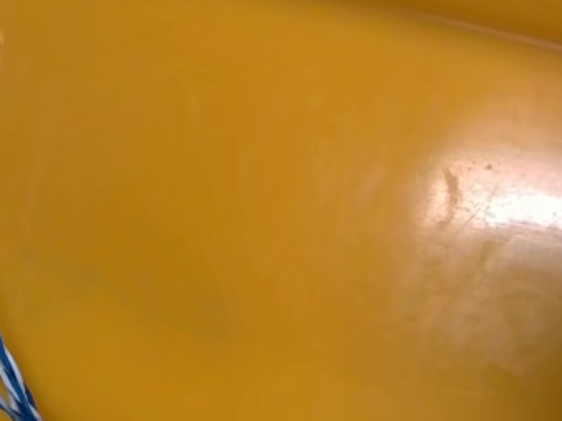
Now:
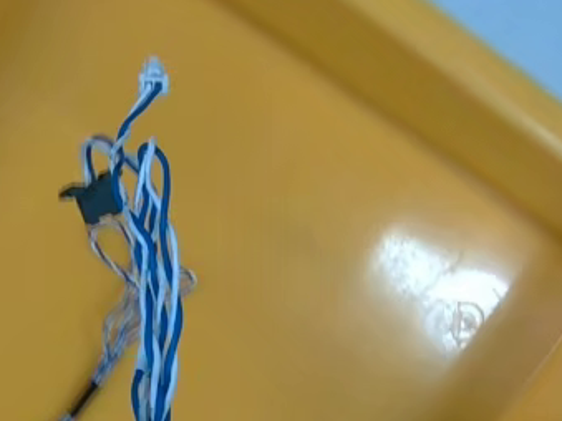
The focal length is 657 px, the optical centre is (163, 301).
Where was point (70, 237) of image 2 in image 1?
out of view
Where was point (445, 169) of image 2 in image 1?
[335, 19]
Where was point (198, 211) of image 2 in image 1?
out of view
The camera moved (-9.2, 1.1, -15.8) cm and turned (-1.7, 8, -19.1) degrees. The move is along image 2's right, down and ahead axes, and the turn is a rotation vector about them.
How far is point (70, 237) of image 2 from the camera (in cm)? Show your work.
In image 1: out of view, so can't triangulate
Estimated depth ≈ 27.8 cm
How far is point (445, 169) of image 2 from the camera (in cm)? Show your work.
In image 1: (335, 19)
Lens distortion: small
Without the rotation = (335, 19) rotated by (1.7, -8, 19.1) degrees = (326, 62)
Parallax in x = 326 - 445 = -119 px
Pixels from centre = 326 - 163 = 163 px
Depth = (focal length · move right - pixels from centre · move ahead) / parallax = (657 · (-9.2) - 163 · (-15.8)) / (-119) = (-6044.4 - (-2575.4)) / (-119) = -3469 / (-119) = 29.2 cm
